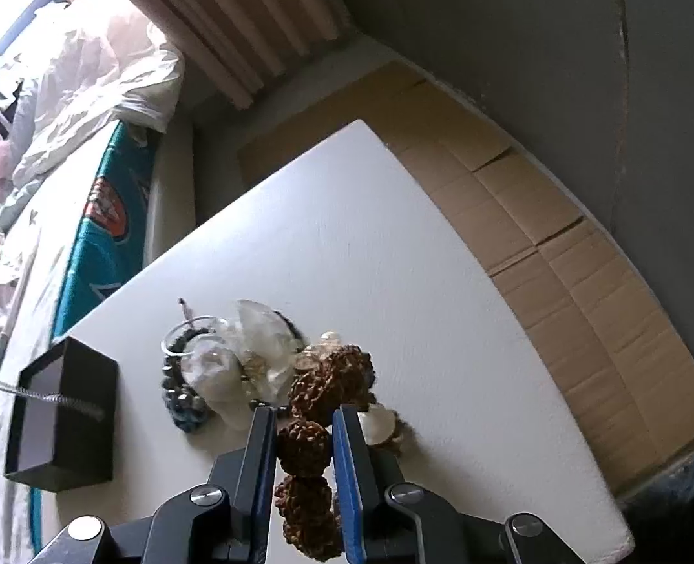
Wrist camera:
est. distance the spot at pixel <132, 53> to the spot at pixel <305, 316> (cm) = 151
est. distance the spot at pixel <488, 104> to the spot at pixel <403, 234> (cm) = 82
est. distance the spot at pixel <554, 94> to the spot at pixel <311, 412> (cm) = 69
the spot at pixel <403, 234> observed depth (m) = 0.25
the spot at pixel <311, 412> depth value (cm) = 14
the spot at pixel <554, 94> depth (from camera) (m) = 0.57
